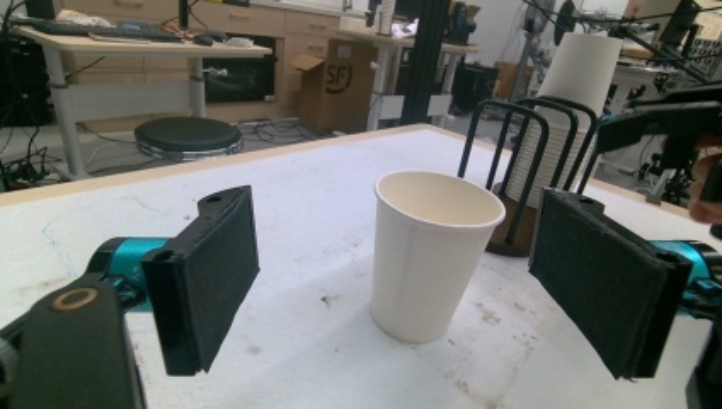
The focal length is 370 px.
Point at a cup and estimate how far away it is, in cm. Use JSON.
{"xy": [445, 208], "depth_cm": 24.0}
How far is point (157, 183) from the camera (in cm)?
37.6
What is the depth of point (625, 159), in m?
2.940
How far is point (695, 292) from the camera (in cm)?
6.9
